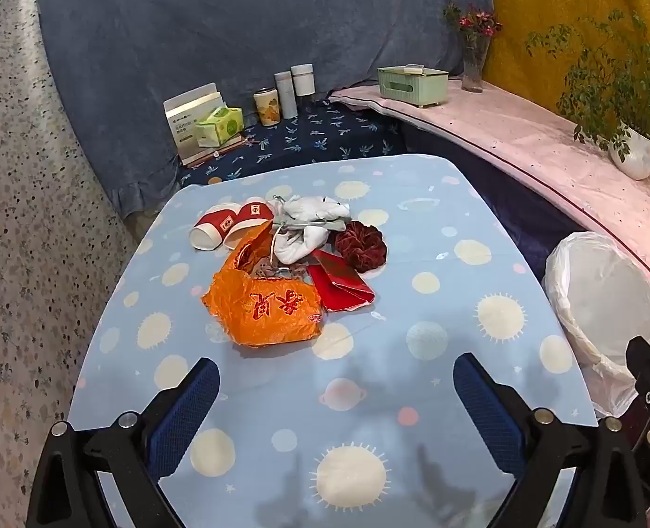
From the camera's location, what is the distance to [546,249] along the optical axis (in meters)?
0.615

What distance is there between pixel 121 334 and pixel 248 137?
2.554 feet

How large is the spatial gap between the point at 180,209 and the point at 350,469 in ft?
1.967

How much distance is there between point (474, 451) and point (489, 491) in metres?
0.045

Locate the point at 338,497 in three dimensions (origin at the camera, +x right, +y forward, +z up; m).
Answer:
(0.009, 0.188, -0.200)

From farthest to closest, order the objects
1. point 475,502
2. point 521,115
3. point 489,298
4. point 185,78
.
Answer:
point 185,78, point 521,115, point 489,298, point 475,502

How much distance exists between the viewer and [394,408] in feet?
0.786

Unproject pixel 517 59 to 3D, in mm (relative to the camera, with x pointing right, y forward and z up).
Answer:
(797, 774, 877)

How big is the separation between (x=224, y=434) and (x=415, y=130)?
950 mm

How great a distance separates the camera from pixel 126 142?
0.748 metres

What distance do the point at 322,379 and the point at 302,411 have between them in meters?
0.039

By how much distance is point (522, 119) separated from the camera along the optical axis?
2.213ft

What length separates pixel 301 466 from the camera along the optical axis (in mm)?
212

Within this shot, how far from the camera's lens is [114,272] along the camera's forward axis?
2.300 feet

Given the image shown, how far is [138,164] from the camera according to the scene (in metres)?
0.817

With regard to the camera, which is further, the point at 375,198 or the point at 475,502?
the point at 375,198

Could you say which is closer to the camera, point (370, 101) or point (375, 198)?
point (375, 198)

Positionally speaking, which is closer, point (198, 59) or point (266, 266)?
point (266, 266)

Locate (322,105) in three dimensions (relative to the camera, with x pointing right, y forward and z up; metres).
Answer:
(-0.016, 1.060, 0.654)

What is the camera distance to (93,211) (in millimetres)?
640

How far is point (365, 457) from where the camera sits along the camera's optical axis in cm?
21.2

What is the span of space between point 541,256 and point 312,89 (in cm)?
98.9

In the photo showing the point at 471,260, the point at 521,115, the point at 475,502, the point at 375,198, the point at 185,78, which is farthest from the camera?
the point at 185,78
